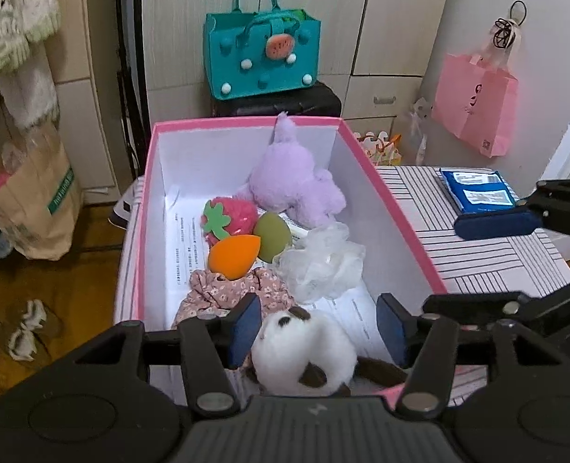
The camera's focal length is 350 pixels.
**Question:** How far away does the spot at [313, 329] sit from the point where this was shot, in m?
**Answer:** 0.224

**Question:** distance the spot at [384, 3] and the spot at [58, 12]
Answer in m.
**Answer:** 0.983

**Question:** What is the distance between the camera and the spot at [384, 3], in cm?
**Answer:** 92.8

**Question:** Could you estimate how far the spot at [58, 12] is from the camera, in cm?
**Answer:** 63.2

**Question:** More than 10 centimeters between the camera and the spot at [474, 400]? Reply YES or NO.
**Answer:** NO

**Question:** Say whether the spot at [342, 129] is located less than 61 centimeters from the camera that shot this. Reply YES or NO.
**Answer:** YES

